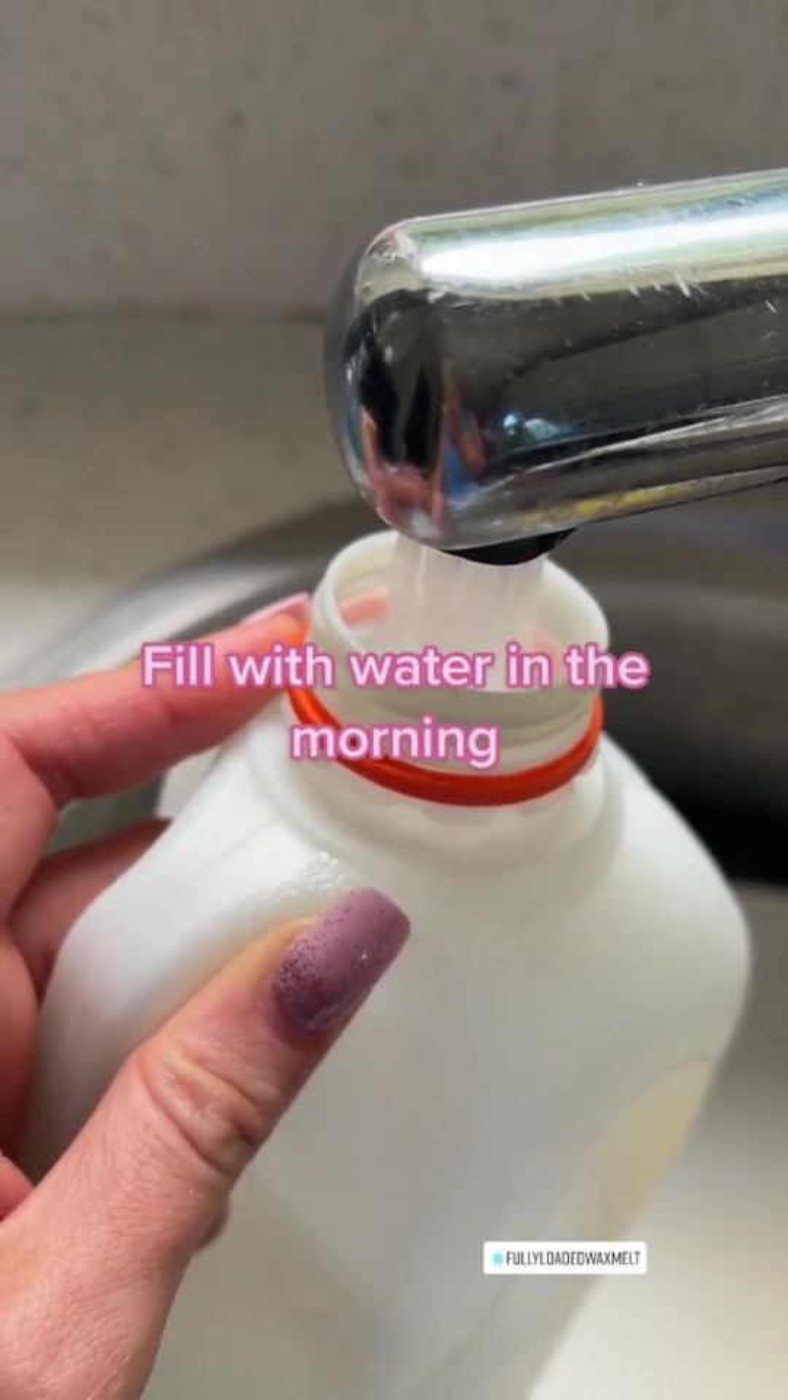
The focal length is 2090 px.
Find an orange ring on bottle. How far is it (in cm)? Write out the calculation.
Pixel: (451, 780)
Endpoints: (299, 722), (577, 775)
Size in the image = sqrt((577 - 299)**2 + (775 - 722)**2) = 283 px
Physical size ~ 3.8 cm
Depth = focal length * physical size / size in the image = 2090 * 3.8 / 283 = 28.1 cm
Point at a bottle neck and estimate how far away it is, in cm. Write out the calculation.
Pixel: (491, 703)
Endpoints: (313, 621), (596, 703)
Size in the image = sqrt((596 - 313)**2 + (703 - 621)**2) = 295 px
Physical size ~ 4.0 cm
Depth = focal length * physical size / size in the image = 2090 * 4.0 / 295 = 28.3 cm
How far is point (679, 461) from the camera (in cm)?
21.5
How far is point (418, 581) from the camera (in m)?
0.281
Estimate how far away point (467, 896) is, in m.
0.290
